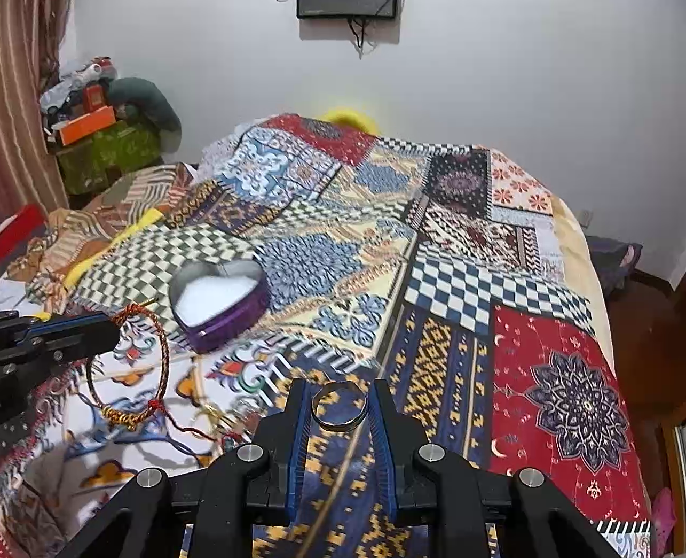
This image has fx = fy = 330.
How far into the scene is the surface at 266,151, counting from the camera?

0.606 meters

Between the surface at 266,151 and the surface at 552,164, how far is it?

1.284 meters

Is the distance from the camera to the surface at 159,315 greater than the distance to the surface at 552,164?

no

